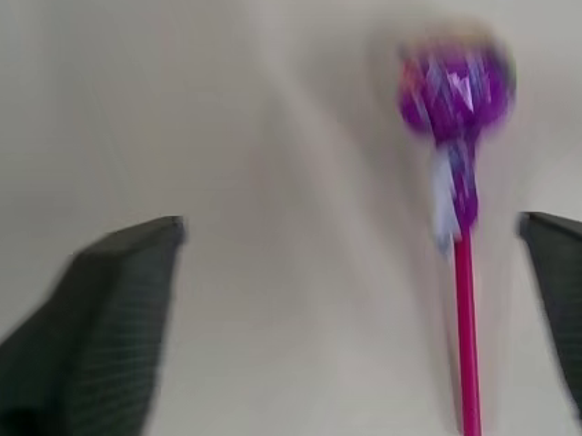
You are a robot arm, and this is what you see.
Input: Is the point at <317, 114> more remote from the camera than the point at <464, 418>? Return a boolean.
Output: True
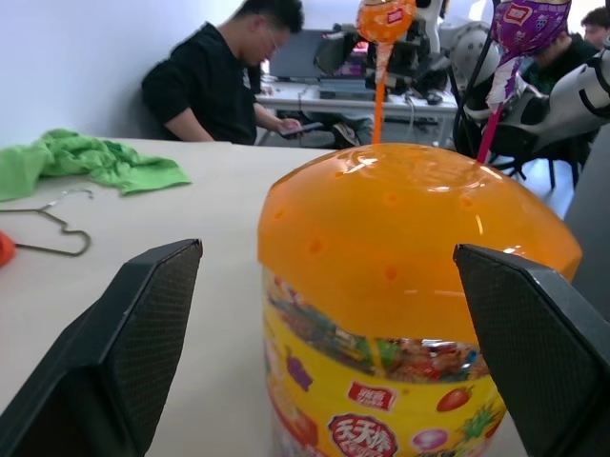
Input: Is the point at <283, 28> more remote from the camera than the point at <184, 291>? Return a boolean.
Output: True
